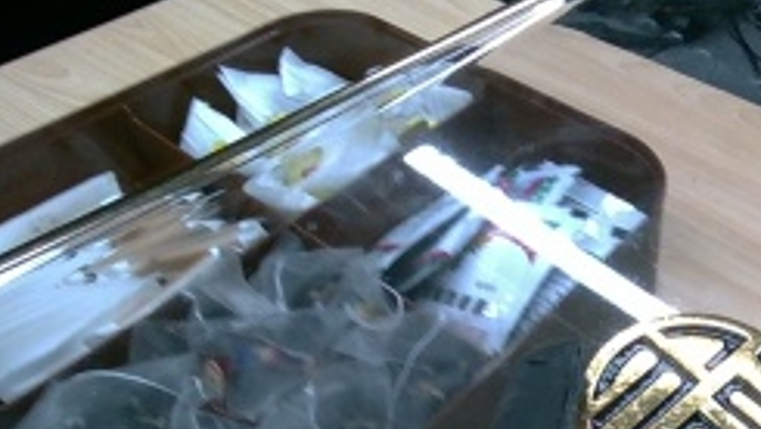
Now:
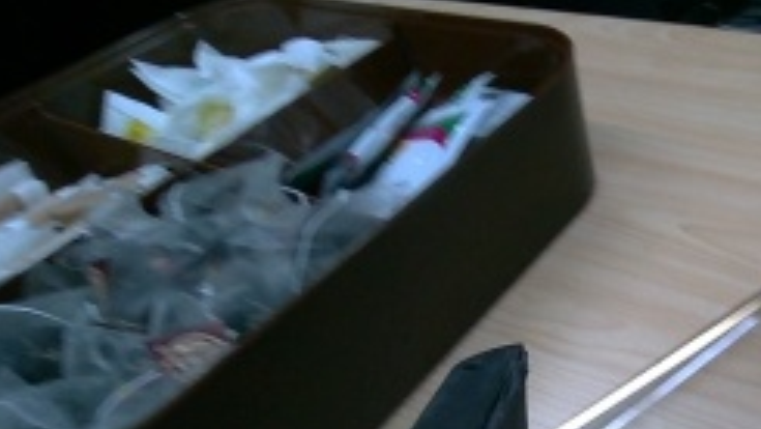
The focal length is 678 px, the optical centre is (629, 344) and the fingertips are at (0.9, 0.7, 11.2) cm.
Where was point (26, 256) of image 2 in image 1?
[134, 312]
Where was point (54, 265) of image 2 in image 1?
[160, 326]
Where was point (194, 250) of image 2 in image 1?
[305, 360]
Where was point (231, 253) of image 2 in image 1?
[334, 358]
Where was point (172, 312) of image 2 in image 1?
[287, 427]
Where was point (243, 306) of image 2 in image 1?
[345, 419]
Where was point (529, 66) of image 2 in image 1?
[615, 156]
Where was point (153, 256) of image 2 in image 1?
[261, 346]
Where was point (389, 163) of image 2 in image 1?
[475, 254]
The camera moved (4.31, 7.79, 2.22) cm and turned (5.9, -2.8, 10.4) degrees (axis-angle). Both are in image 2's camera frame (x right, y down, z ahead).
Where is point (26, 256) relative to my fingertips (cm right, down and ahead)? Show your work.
Same point in image 1: (134, 312)
Lens distortion: small
With the camera's turn undone = (134, 312) rotated by (-5.9, 2.8, -10.4) degrees = (188, 466)
Disparity in y = 466 - 256 = 210 px
Pixels from centre = 466 - 344 = 122 px
Depth = (focal length * move down - pixels from centre * move ahead) / disparity = (678 * 7.79 - 122 * 2.22) / 210 = (5281.62 - 270.84) / 210 = 5010.78 / 210 = 23.9 cm
Right of the camera ~ -21.5 cm
Down from the camera ~ -3.1 cm
Offset = (right, down, depth) - fingertips = (-21.5, -3.1, 23.9) - (0.9, 0.7, 11.2) = (-22.4, -3.8, 12.7) cm
Between the fingers? no
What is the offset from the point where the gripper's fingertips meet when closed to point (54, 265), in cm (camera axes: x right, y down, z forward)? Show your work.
Same point in image 1: (160, 326)
Lens distortion: small
With the camera's turn undone = (160, 326) rotated by (-5.9, 2.8, -10.4) degrees = (214, 475)
Disparity in y = 475 - 265 = 210 px
Pixels from centre = 475 - 344 = 131 px
Depth = (focal length * move down - pixels from centre * move ahead) / disparity = (678 * 7.79 - 131 * 2.22) / 210 = (5281.62 - 290.82) / 210 = 4990.8 / 210 = 23.8 cm
Right of the camera ~ -20.4 cm
Down from the camera ~ -2.8 cm
Offset = (right, down, depth) - fingertips = (-20.4, -2.8, 23.8) - (0.9, 0.7, 11.2) = (-21.3, -3.5, 12.6) cm
Between the fingers? no
